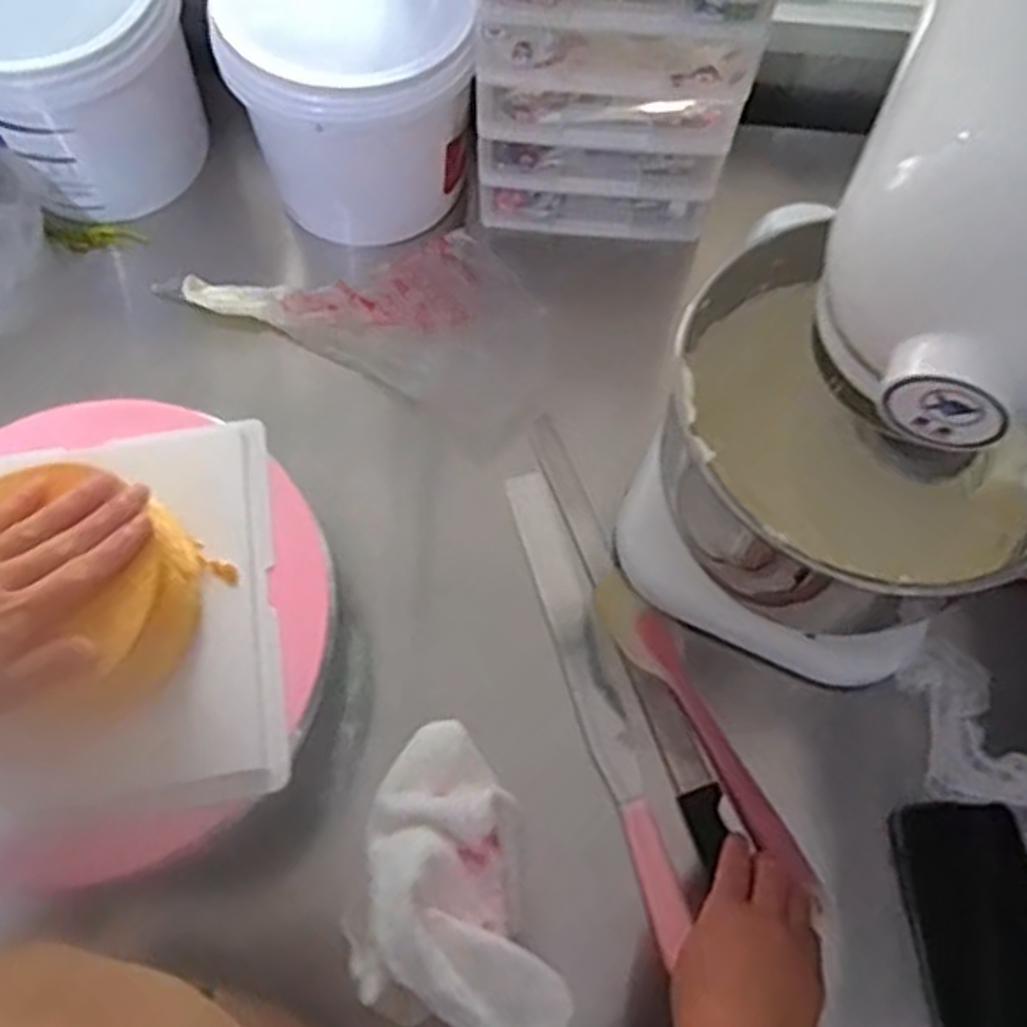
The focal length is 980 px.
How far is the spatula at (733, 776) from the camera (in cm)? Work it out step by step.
Edges: (598, 581), (823, 904)
Real size ~ 27.6 cm
Size in the image = sqrt((823 - 598)**2 + (904 - 581)**2) = 394 px
Depth = focal length * real size / size in the image = 980 * 27.6 / 394 = 68.6 cm
